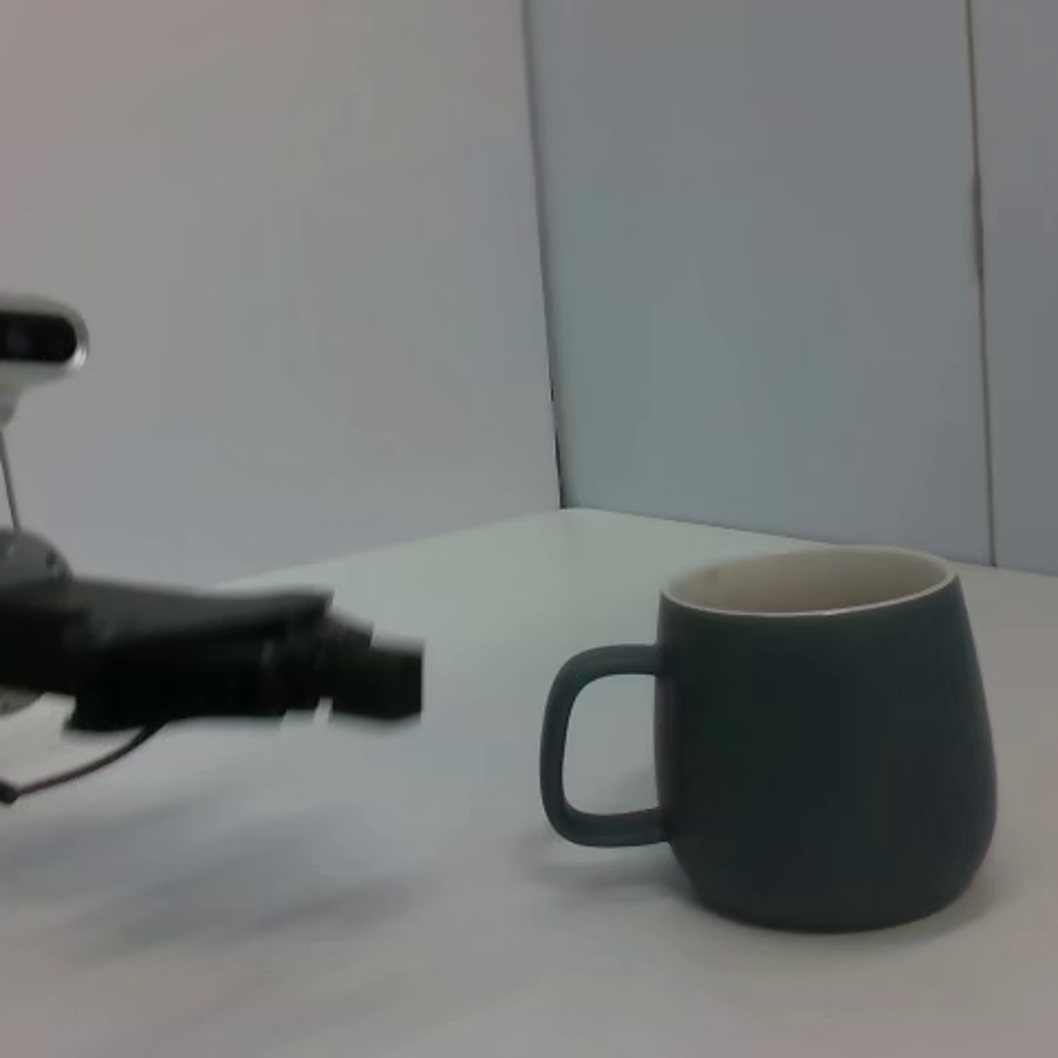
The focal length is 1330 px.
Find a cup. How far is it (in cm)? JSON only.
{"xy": [825, 750], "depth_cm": 35.0}
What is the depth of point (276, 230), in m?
0.84
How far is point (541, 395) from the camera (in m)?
0.97
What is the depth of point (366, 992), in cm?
35.0
